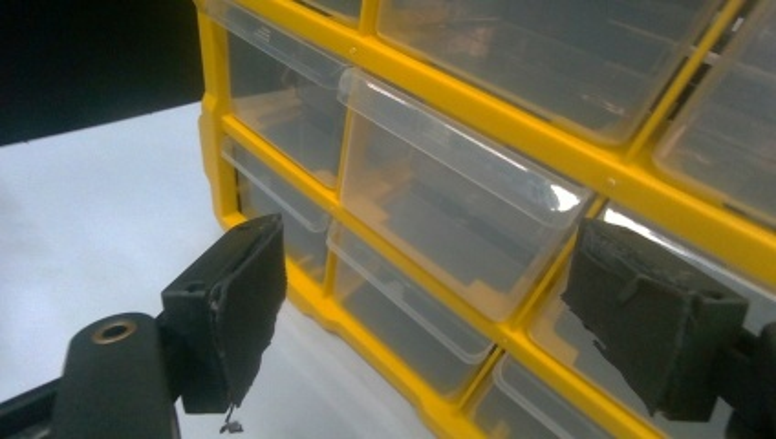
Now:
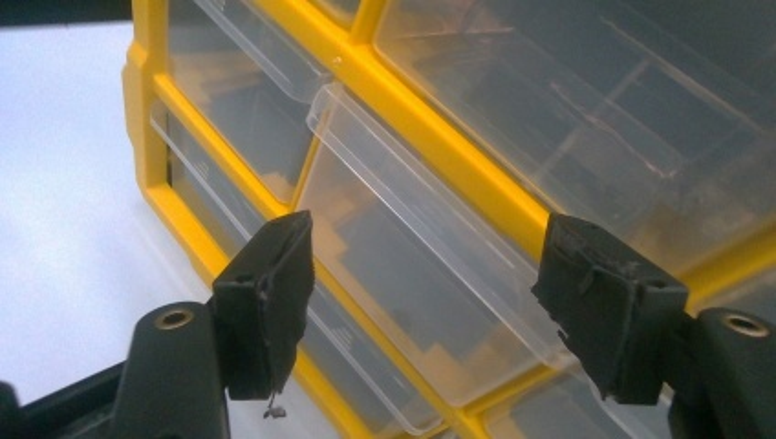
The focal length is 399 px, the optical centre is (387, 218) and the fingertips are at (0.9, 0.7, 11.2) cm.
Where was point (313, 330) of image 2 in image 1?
[366, 289]
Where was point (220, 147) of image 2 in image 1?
[277, 158]
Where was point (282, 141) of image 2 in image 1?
[325, 150]
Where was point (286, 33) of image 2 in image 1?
[314, 44]
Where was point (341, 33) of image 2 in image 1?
[352, 31]
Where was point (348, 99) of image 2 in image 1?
[366, 76]
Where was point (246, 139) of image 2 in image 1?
[296, 146]
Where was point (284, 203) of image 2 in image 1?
[331, 189]
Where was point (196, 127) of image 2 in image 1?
[258, 146]
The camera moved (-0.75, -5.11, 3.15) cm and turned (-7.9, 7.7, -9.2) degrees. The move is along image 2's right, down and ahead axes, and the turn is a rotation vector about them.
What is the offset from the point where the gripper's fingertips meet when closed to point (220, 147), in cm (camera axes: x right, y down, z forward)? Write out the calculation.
In image 1: (277, 158)
Lens distortion: small
With the camera's turn undone = (277, 158) rotated by (7.9, -7.7, 9.2) degrees = (229, 73)
Shift in y = 73 − 147 = -74 px
Pixels from centre = 73 − 218 = -145 px
Depth = (focal length × move down − pixels from centre × move ahead) ÷ shift = (399 × (-5.11) − (-145) × 3.15) ÷ (-74) = (-2038.89 − (-456.75)) ÷ (-74) = -1582.14 ÷ (-74) = 21.4 cm
Right of the camera = (x − centre x) × depth ÷ focal length = (220 − 387) × 21.4 ÷ 399 = -9.0 cm
Down from the camera = (y − centre y) × depth ÷ focal length = (147 − 218) × 21.4 ÷ 399 = -3.8 cm
From the fingertips = (right, down, depth) − fingertips = (-9.0, -3.8, 21.4) − (0.9, 0.7, 11.2) = (-9.9, -4.5, 10.2) cm
Is that point where the fingertips would close? no
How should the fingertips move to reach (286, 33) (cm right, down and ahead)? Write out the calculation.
In image 1: (314, 44)
Lens distortion: small
With the camera's turn undone = (314, 44) rotated by (7.9, -7.7, 9.2) degrees = (286, -48)
Shift in y = -48 − 33 = -81 px
Pixels from centre = -48 − 218 = -266 px
Depth = (focal length × move down − pixels from centre × move ahead) ÷ shift = (399 × (-5.11) − (-266) × 3.15) ÷ (-81) = (-2038.89 − (-837.9)) ÷ (-81) = -1200.99 ÷ (-81) = 14.8 cm
Right of the camera = (x − centre x) × depth ÷ focal length = (286 − 387) × 14.8 ÷ 399 = -3.7 cm
Down from the camera = (y − centre y) × depth ÷ focal length = (33 − 218) × 14.8 ÷ 399 = -6.9 cm
From the fingertips = (right, down, depth) − fingertips = (-3.7, -6.9, 14.8) − (0.9, 0.7, 11.2) = (-4.6, -7.6, 3.6) cm
Is that point where the fingertips would close? no
